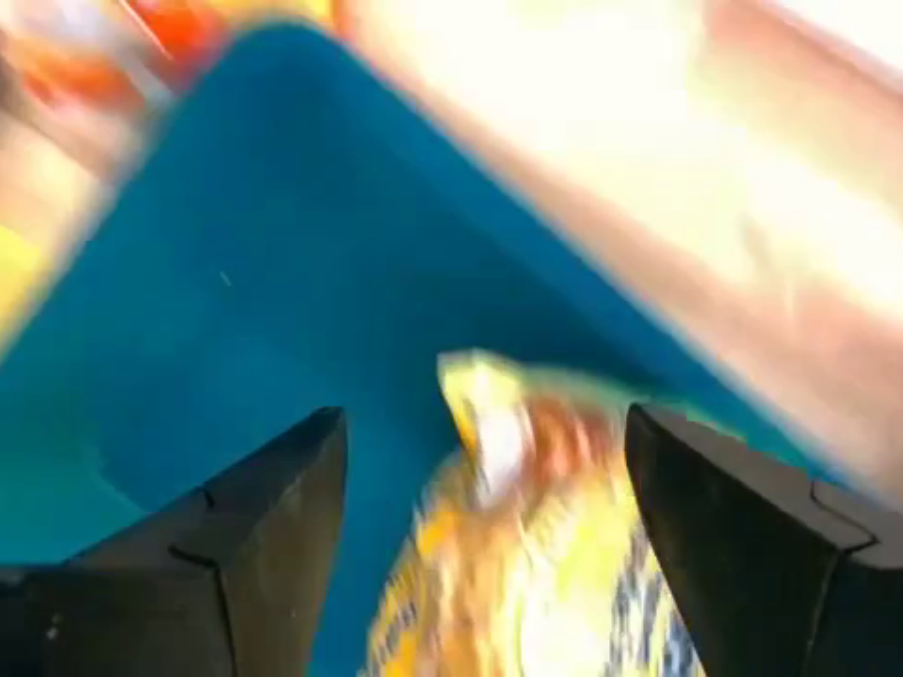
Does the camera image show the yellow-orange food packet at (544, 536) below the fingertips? yes
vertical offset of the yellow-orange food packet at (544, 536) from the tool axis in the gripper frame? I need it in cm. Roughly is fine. 5 centimeters down
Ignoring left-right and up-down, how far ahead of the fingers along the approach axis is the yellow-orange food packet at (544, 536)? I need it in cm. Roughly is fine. 4 centimeters
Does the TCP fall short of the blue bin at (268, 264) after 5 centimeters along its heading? yes
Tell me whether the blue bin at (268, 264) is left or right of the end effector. left
